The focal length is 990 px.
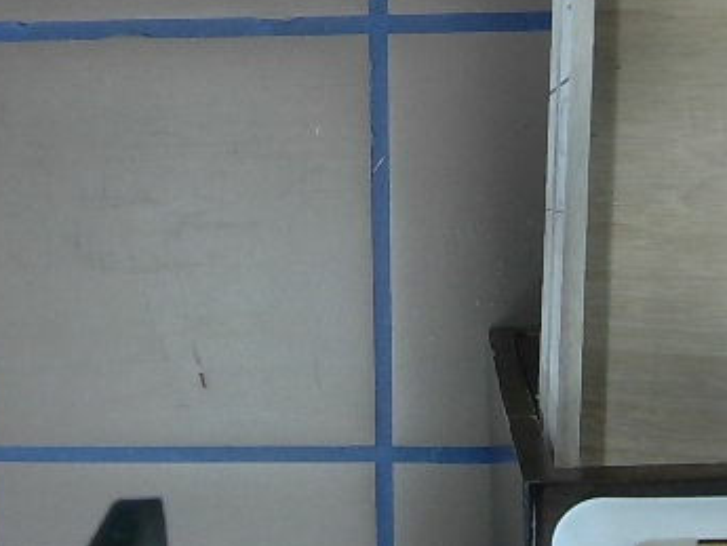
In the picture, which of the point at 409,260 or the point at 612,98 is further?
the point at 409,260

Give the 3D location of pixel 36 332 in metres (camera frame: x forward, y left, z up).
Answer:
(0.560, 0.183, -0.033)

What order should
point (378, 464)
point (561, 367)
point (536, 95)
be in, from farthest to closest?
point (378, 464) → point (536, 95) → point (561, 367)

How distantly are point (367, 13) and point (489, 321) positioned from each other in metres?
0.177

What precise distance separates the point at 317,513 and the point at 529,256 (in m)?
0.191

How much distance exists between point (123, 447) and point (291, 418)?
99mm

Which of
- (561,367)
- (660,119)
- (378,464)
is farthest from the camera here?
(378,464)

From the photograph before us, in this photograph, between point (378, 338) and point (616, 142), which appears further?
point (378, 338)

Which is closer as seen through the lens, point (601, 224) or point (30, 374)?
point (601, 224)

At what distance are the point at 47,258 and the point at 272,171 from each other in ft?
0.445

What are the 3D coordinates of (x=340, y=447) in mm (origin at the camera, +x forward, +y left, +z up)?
(559, 13, -99)

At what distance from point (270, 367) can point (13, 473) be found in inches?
6.51

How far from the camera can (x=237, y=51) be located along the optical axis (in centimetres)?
52.1

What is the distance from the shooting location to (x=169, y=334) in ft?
1.817

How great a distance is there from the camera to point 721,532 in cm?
30.4

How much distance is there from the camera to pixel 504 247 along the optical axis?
53.0cm

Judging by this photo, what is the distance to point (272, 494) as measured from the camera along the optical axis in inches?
22.34

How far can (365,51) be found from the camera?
20.32 inches

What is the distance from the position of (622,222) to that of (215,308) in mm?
242

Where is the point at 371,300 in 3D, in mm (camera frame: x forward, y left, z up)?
(541, -5, -15)

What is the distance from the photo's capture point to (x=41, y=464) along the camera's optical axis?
0.575m

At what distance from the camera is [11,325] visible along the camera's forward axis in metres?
0.560

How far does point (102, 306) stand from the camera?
0.554 meters
